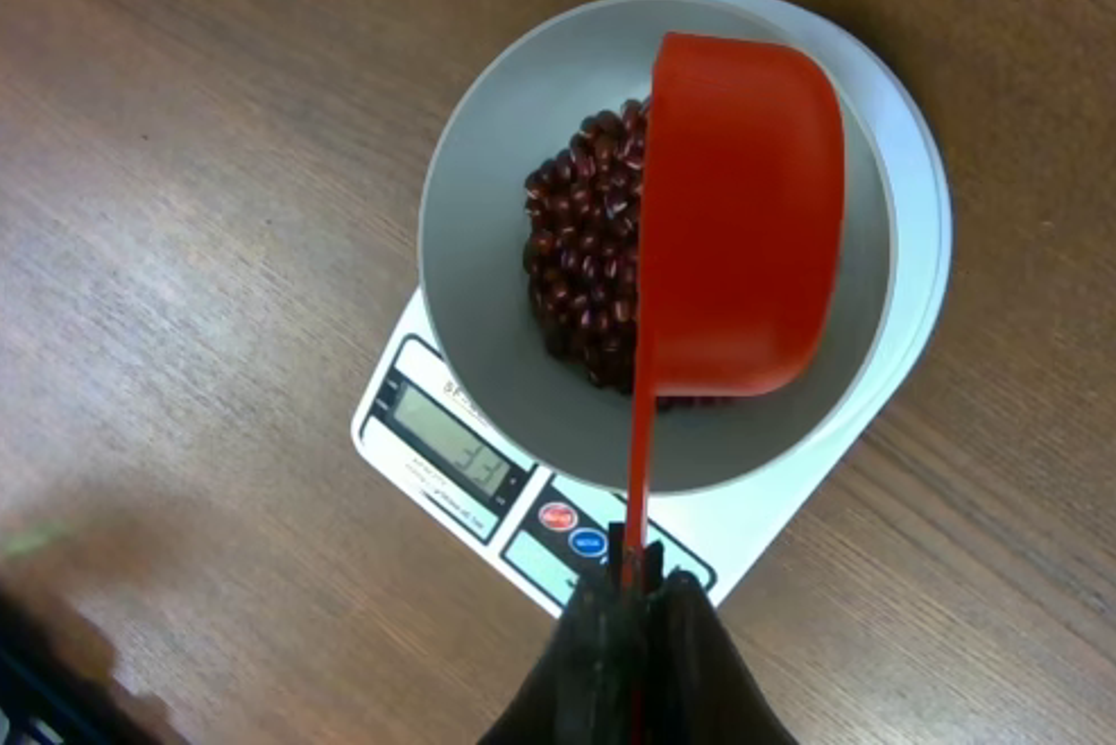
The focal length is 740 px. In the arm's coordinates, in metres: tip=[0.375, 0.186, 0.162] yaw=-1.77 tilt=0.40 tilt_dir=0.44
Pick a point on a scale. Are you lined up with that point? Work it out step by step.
Scale: pixel (526, 515)
Going straight down, the gripper lands at: (747, 436)
Offset right in the picture ≈ -0.089 m
Offset up in the picture ≈ -0.050 m
Picture right, in the arm's axes = (cos(yaw), sin(yaw)) = (cos(-1.77), sin(-1.77)) = (-0.198, -0.980)
Picture up, in the arm's axes = (-sin(yaw), cos(yaw)) = (0.980, -0.198)
Move = offset right * picture right + offset up * picture up = -0.089 * (-0.198, -0.980) + (-0.050) * (0.980, -0.198) = (-0.031, 0.097) m
Goal = tip + move = (0.375, 0.186) + (-0.031, 0.097) = (0.344, 0.283) m
Distance to move = sqrt((-0.031)^2 + 0.097^2) = 0.102 m
Lined up (within 0.02 m)? 0.102 >= 0.02, so no
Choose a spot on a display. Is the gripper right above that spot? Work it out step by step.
Display: pixel (456, 442)
Going straight down, the gripper lands at: (747, 436)
Offset right in the picture ≈ -0.116 m
Offset up in the picture ≈ -0.025 m
Picture right, in the arm's axes = (cos(yaw), sin(yaw)) = (cos(-1.77), sin(-1.77)) = (-0.198, -0.980)
Picture up, in the arm's axes = (-sin(yaw), cos(yaw)) = (0.980, -0.198)
Move = offset right * picture right + offset up * picture up = -0.116 * (-0.198, -0.980) + (-0.025) * (0.980, -0.198) = (-0.002, 0.119) m
Goal = tip + move = (0.375, 0.186) + (-0.002, 0.119) = (0.373, 0.305) m
Distance to move = sqrt((-0.002)^2 + 0.119^2) = 0.119 m
Lined up (within 0.02 m)? 0.119 >= 0.02, so no
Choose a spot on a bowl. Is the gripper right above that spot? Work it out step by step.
Bowl: pixel (576, 66)
Going straight down, the gripper lands at: (747, 436)
Offset right in the picture ≈ -0.046 m
Offset up in the picture ≈ 0.094 m
Picture right, in the arm's axes = (cos(yaw), sin(yaw)) = (cos(-1.77), sin(-1.77)) = (-0.198, -0.980)
Picture up, in the arm's axes = (-sin(yaw), cos(yaw)) = (0.980, -0.198)
Move = offset right * picture right + offset up * picture up = -0.046 * (-0.198, -0.980) + 0.094 * (0.980, -0.198) = (0.101, 0.026) m
Goal = tip + move = (0.375, 0.186) + (0.101, 0.026) = (0.476, 0.212) m
Distance to move = sqrt(0.101^2 + 0.026^2) = 0.104 m
Lined up (within 0.02 m)? 0.104 >= 0.02, so no
